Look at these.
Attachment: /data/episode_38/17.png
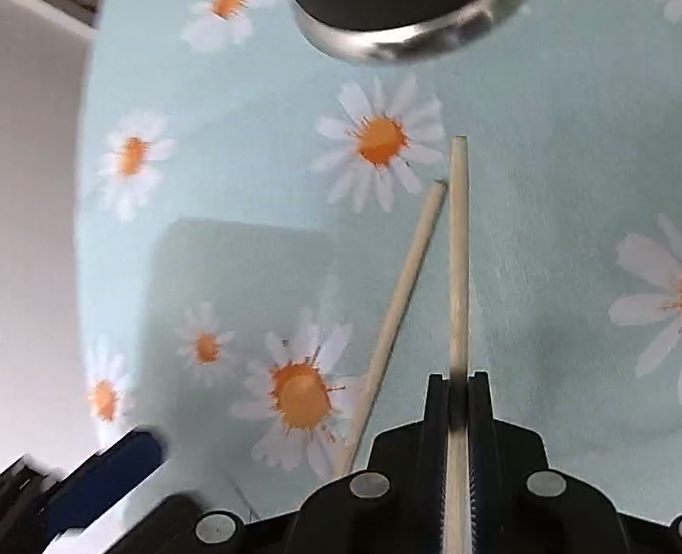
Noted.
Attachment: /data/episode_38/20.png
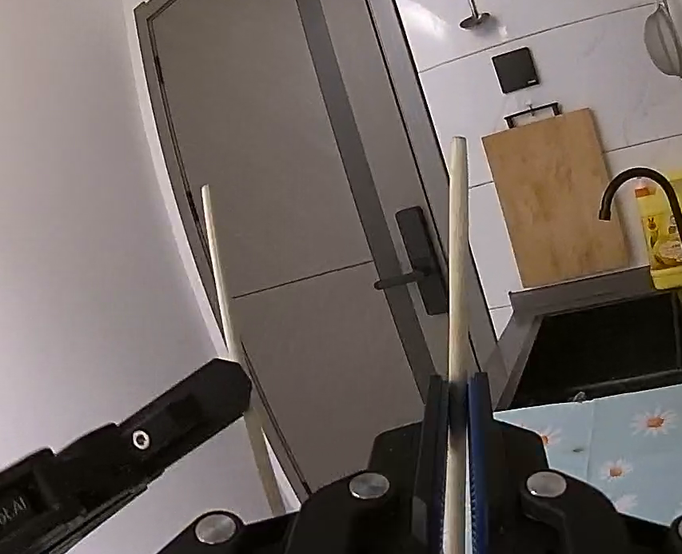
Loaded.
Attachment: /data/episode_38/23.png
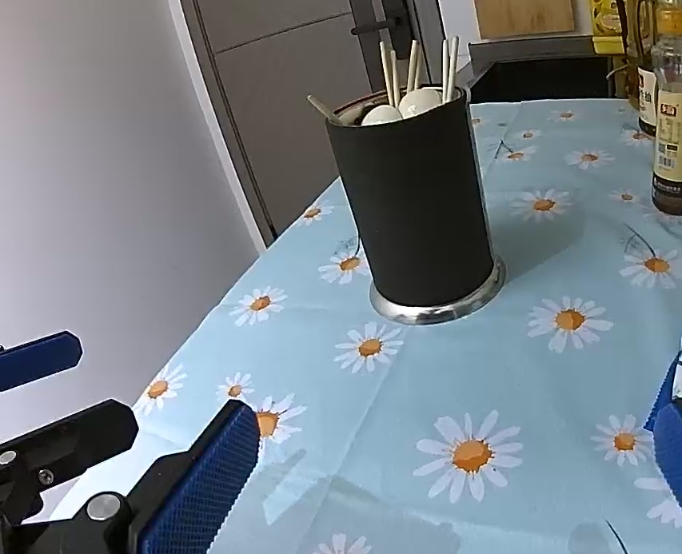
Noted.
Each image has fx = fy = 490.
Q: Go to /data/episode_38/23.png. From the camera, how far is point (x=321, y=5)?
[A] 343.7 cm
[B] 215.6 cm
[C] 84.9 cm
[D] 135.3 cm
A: D
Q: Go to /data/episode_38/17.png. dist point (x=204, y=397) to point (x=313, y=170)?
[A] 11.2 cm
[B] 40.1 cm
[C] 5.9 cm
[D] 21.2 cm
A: A
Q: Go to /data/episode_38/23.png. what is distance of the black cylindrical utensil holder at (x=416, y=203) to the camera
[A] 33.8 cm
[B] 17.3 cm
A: A
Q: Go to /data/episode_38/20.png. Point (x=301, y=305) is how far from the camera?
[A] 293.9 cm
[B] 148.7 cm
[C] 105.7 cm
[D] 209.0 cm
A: B
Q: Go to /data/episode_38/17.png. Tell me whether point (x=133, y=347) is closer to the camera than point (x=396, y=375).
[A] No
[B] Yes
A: A
